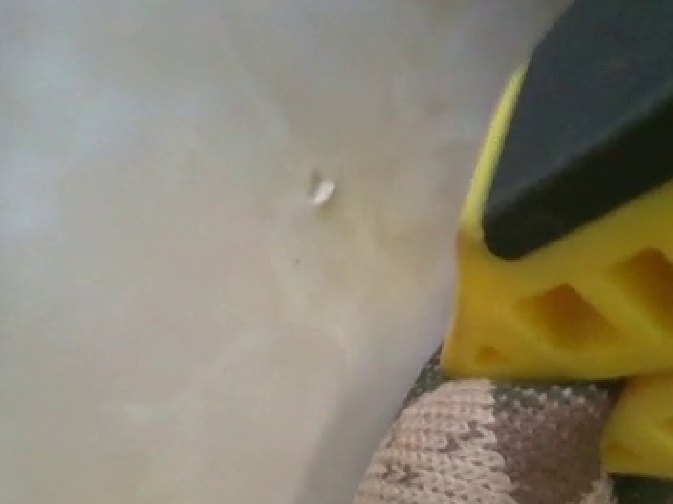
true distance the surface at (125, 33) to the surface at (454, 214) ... 2 in
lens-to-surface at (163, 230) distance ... 3 in
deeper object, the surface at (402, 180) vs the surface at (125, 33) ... the surface at (402, 180)
